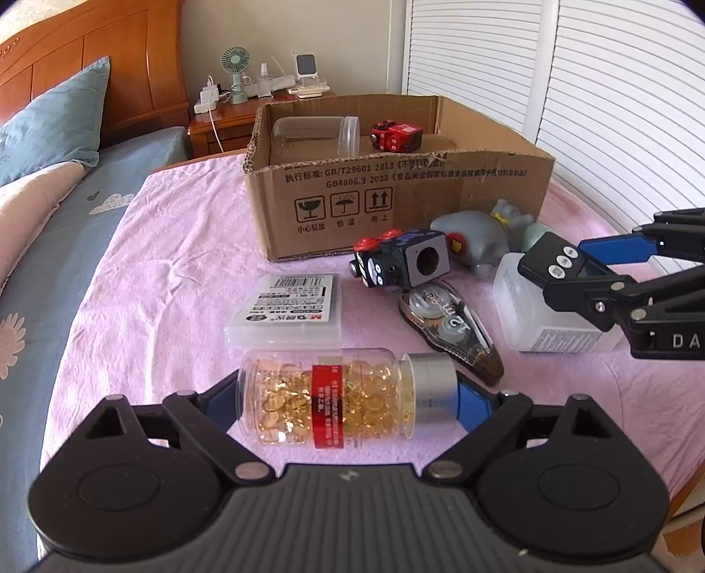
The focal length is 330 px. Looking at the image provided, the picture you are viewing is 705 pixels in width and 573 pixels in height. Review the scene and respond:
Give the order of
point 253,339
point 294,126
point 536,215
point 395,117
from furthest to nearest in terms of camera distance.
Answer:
point 395,117, point 294,126, point 536,215, point 253,339

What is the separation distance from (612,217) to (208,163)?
677mm

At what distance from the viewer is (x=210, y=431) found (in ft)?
0.24

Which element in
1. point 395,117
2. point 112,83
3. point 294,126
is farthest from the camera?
point 112,83

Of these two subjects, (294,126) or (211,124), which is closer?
(294,126)

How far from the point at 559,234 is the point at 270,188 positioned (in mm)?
275

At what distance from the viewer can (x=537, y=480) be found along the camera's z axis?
5.0 centimetres

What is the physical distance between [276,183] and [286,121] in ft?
0.54

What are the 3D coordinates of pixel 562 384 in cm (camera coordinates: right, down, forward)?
(13.3, 5.5, 16.7)

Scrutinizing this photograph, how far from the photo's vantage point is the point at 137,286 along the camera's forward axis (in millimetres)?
232

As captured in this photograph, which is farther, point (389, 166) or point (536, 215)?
point (536, 215)

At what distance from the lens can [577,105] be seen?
1.422ft

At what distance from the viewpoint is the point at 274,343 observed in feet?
0.48

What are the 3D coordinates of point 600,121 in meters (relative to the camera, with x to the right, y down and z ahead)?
(0.458, -0.317, 0.397)

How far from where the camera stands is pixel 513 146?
0.902 feet

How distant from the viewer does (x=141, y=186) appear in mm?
573

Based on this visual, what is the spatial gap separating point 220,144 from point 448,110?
687mm

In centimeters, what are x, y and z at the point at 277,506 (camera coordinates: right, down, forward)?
(-1.2, 3.7, 4.9)

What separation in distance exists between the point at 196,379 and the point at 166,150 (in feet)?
2.56

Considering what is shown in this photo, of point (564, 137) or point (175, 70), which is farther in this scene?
point (175, 70)

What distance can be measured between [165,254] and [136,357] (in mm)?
109

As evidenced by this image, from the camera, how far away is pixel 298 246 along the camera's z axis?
0.24 metres

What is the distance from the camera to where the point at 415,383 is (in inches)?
4.89
